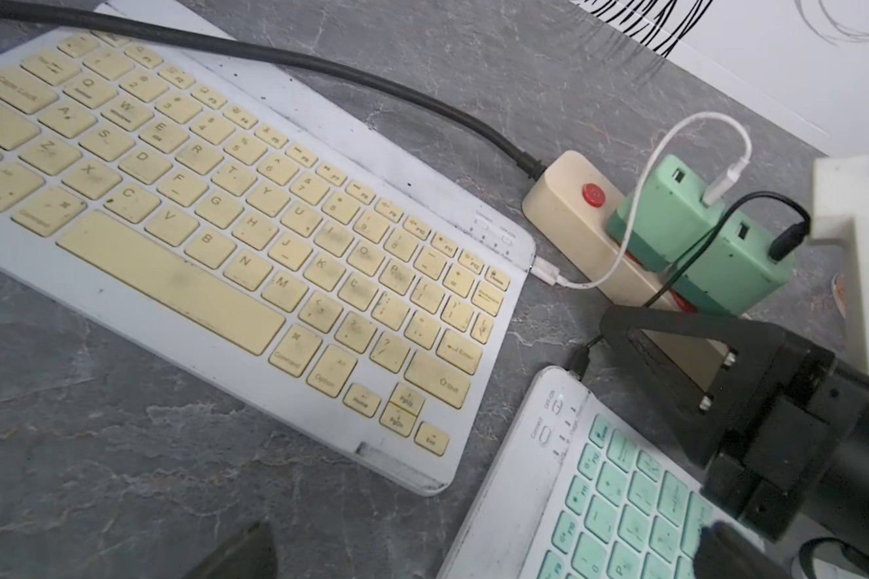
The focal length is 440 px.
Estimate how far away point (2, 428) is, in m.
0.138
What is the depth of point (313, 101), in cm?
24.2
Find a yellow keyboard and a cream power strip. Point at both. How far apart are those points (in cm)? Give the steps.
Yellow keyboard: pixel (88, 147), depth ~ 18.2 cm
Cream power strip: pixel (573, 199), depth ~ 25.8 cm
Offset in the image plane ~ 21.6 cm
Depth offset = 25.8 - 18.2 = 7.6 cm
Total distance = sqrt(offset in the image plane**2 + depth offset**2) = sqrt(21.6**2 + 7.6**2) = 22.9 cm
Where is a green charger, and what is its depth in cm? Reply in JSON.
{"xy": [735, 276], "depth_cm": 22.2}
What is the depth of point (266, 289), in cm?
18.7
